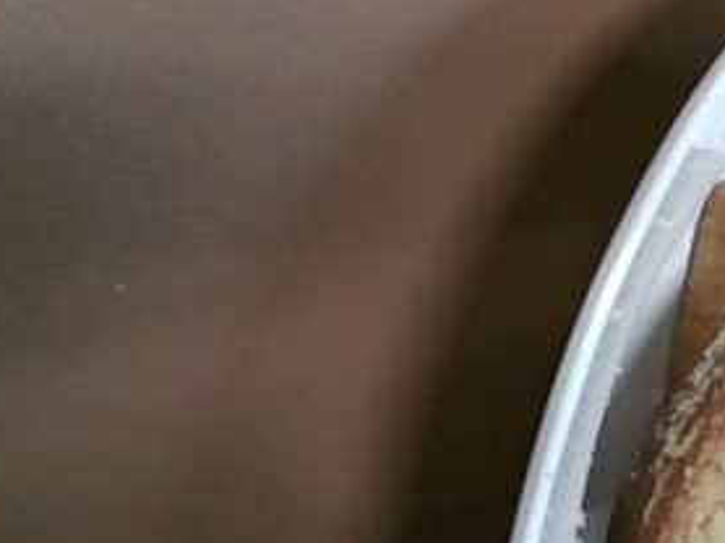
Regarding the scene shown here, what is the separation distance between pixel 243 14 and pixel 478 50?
38 millimetres

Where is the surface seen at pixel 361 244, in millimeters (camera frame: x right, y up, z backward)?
(0, 4, -141)

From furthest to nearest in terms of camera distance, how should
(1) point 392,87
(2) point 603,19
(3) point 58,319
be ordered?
(2) point 603,19
(1) point 392,87
(3) point 58,319

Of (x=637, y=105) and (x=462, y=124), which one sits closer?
(x=462, y=124)

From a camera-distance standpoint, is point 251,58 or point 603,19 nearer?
point 251,58

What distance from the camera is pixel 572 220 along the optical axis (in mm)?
167

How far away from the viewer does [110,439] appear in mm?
126

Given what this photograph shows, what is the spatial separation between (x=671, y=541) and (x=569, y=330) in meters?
0.04

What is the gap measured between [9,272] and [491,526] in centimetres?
9.2

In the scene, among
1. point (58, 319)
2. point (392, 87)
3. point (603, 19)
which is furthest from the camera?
point (603, 19)

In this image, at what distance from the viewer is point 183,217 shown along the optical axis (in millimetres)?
125

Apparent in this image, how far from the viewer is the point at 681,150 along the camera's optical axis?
133 millimetres

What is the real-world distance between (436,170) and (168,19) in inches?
1.77

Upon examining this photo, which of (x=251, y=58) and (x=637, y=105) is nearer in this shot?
(x=251, y=58)

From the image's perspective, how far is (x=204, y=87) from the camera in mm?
122

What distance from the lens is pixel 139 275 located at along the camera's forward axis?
0.12 meters

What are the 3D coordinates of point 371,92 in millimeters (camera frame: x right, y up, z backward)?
(2, 24, -137)

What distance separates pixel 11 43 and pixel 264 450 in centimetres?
6.0

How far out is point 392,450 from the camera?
15.3 cm

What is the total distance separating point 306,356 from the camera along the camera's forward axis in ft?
0.46

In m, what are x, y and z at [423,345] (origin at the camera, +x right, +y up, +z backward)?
(0.009, -0.011, -0.152)

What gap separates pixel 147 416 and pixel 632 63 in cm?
9.8

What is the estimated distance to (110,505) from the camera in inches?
5.03
